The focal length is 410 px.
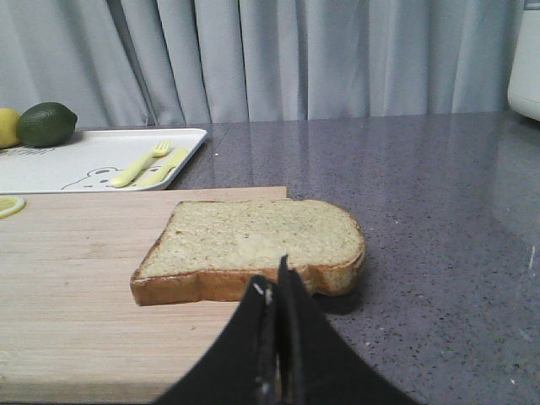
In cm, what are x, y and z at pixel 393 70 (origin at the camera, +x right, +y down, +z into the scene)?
(21.2, -20.6, 70.3)

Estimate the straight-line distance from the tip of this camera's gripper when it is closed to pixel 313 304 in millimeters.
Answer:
25

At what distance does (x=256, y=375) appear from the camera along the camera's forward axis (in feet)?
0.225

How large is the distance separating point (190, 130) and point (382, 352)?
0.518 m

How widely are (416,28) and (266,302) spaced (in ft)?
2.286

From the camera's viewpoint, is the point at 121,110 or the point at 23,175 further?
the point at 121,110

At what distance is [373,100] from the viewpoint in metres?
0.748

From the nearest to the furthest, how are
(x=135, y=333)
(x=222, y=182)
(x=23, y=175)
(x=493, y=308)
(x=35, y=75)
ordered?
1. (x=135, y=333)
2. (x=493, y=308)
3. (x=222, y=182)
4. (x=23, y=175)
5. (x=35, y=75)

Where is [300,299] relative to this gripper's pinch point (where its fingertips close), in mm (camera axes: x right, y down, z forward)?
(5, -7, -21)

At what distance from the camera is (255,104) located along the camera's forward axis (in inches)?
29.76

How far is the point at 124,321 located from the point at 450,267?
22.0cm

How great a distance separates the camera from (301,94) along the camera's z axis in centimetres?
74.5

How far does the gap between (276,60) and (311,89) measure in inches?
3.14

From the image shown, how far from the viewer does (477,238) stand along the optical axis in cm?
33.4

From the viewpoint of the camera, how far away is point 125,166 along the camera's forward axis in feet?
1.779

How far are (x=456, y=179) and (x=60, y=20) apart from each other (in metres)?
0.673

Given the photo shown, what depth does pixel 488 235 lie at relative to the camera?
336 millimetres

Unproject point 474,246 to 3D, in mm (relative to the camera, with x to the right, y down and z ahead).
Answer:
(159, 41, 321)

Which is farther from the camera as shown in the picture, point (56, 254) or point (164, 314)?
point (56, 254)

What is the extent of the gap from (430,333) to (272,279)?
94mm

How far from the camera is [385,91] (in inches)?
28.53

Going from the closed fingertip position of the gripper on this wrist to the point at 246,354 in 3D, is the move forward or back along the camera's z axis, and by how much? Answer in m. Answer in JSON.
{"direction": "back", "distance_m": 0.042}

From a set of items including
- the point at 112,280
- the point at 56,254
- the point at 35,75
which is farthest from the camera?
the point at 35,75

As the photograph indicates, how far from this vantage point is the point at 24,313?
9.78 inches

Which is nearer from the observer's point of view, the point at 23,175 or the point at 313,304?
the point at 313,304

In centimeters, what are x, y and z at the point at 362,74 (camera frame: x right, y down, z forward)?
(16.5, -20.6, 72.6)

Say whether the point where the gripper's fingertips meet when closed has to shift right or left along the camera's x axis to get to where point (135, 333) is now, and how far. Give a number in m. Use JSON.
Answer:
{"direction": "left", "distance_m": 0.075}
